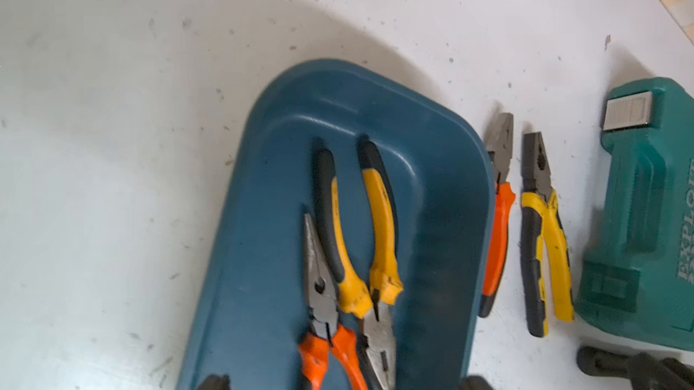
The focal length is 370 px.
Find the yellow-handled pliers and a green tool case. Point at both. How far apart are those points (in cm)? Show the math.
Yellow-handled pliers: at (542, 236), depth ≈ 33.7 cm
Green tool case: at (652, 271), depth ≈ 34.4 cm
Difference across the image ≈ 11.1 cm
Depth difference = 34.4 − 33.7 = 0.7 cm
Distance = √(difference across the image² + depth difference²) = √(11.1² + 0.7²) = 11.1 cm
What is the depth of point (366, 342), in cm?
25.2
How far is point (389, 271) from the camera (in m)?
0.255
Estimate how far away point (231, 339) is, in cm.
22.6
